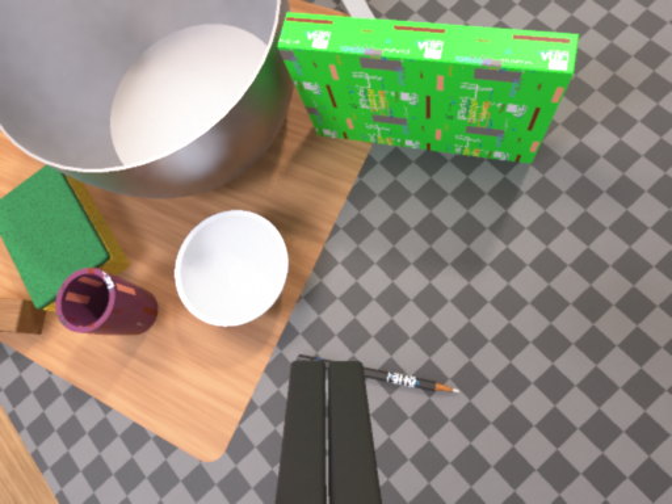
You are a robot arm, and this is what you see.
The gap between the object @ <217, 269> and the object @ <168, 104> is 2.2 cm.
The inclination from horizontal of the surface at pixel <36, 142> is 86°.
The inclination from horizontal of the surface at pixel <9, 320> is 1°.
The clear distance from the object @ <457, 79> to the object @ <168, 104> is 0.7 cm.
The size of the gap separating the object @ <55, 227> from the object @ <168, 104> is 2.1 cm.
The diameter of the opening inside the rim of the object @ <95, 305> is 3.8 cm.
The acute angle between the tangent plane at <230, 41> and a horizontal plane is 0°.
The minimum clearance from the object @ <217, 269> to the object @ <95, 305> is 3.3 cm.
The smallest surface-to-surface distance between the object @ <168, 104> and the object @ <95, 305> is 5.7 cm.
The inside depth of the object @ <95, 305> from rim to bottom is 6.2 cm.
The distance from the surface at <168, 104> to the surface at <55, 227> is 14.4 cm.
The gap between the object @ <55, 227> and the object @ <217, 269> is 6.2 cm.
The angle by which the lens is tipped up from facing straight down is 17°.
